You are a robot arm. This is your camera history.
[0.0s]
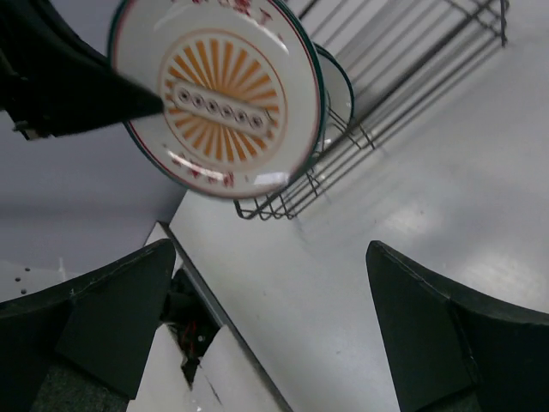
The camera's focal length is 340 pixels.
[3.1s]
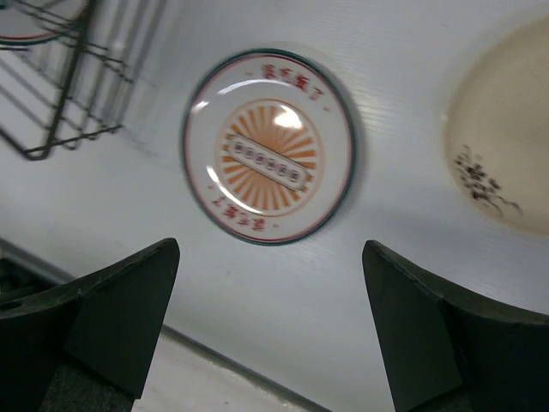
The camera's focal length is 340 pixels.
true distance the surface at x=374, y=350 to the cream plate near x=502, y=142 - 21.6 cm
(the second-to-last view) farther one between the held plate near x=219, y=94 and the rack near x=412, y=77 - the rack
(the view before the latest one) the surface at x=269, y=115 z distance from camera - 24.5 cm
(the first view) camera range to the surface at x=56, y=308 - 7.4 cm
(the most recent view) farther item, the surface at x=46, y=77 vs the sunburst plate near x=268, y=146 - the surface at x=46, y=77
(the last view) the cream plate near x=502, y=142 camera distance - 24.7 cm
